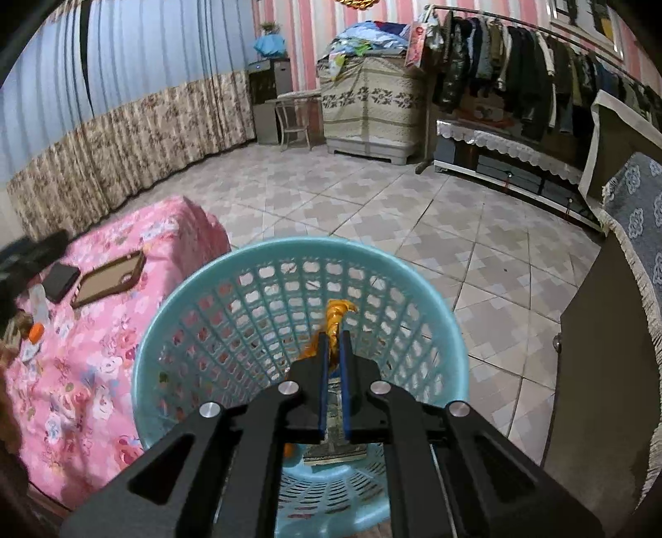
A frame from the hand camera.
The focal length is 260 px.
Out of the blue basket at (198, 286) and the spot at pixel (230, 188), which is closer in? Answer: the blue basket at (198, 286)
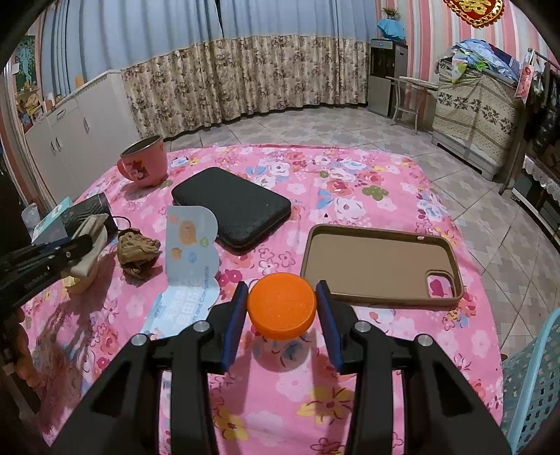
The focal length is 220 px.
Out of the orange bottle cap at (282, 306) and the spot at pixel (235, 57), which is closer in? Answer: the orange bottle cap at (282, 306)
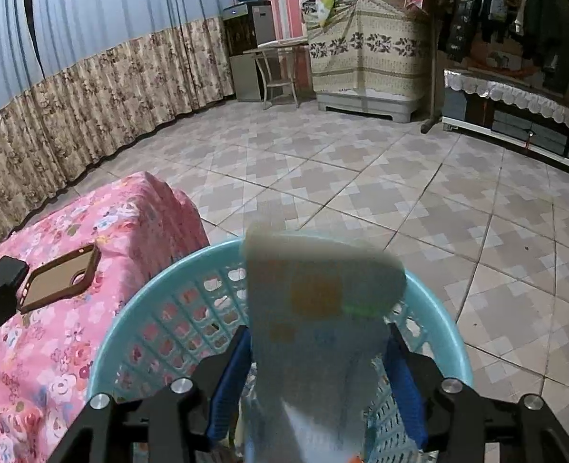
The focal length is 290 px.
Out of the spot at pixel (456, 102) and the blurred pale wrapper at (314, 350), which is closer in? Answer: the blurred pale wrapper at (314, 350)
